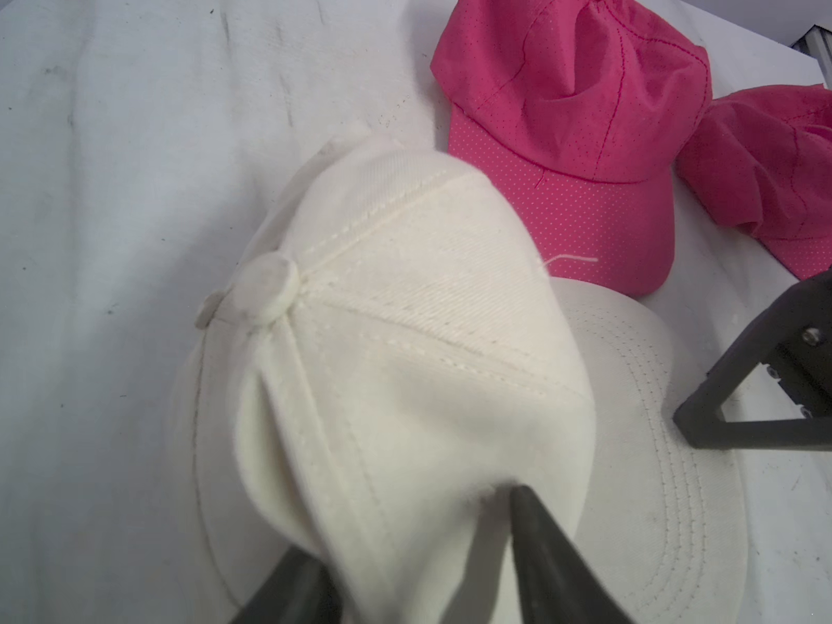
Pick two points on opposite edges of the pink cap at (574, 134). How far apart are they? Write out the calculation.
True size: about 16.6 cm
Endpoints: (452, 106), (674, 157)
Size in pixels = sqrt((674 - 452)^2 + (157 - 106)^2) = 228 px
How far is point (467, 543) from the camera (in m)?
0.09
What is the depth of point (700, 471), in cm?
19.0
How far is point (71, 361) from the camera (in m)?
0.16
